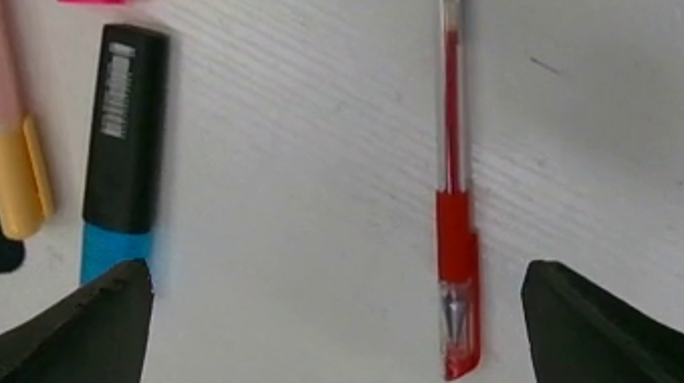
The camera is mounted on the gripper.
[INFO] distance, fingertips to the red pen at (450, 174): 0.110 m
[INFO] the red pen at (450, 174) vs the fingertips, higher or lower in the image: higher
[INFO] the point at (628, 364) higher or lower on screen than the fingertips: lower
